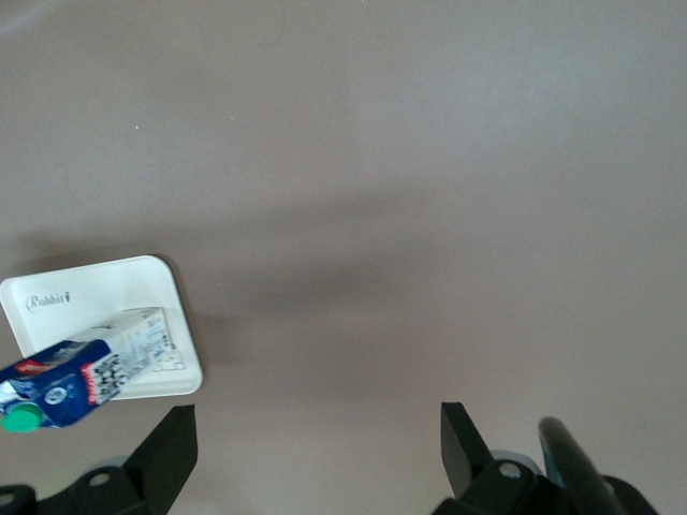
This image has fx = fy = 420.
From the surface at (456, 368), how far is the surface at (284, 296), in cm? -> roughly 24.6 cm
How far is the surface at (531, 346) from me, looking through this camera, in cm? -> The depth is 51.7 cm.
Does this frame include the tray? -> yes
